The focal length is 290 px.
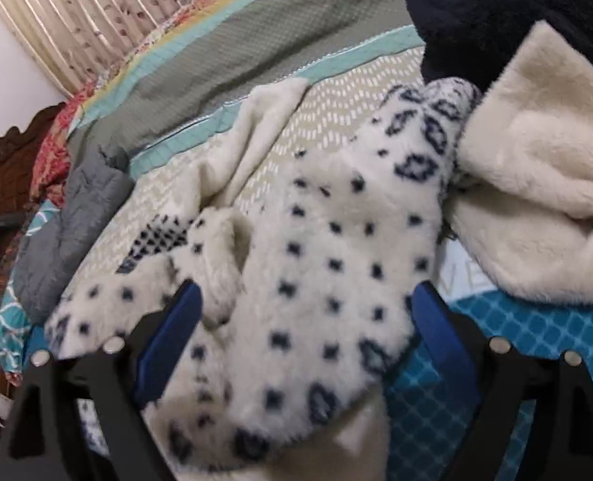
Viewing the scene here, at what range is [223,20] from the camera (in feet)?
1.64

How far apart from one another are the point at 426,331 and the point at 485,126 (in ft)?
0.40

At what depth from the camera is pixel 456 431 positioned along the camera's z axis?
10.7cm

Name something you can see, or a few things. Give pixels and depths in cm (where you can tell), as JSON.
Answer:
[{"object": "bedspread", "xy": [340, 120], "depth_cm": 29.5}, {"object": "blue mat", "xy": [587, 366]}, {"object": "dark navy fleece", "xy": [563, 6]}]

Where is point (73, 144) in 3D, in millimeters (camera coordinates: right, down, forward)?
(-783, -310, 754)

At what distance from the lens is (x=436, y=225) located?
14.6 cm

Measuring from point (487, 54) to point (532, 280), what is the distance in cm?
16.0

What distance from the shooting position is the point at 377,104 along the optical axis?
279 mm

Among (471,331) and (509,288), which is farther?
(509,288)

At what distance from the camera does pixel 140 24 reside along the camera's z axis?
37.97 inches

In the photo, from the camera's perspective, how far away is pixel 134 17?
0.92m

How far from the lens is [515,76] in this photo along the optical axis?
0.383 ft

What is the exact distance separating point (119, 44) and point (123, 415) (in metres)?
1.66

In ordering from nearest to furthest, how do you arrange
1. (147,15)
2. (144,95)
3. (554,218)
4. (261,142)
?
(554,218)
(261,142)
(144,95)
(147,15)

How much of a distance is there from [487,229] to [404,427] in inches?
4.82

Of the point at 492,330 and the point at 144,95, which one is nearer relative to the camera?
the point at 492,330

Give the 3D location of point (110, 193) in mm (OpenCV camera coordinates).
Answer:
(-389, -88, 513)

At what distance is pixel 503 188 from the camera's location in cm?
12.6
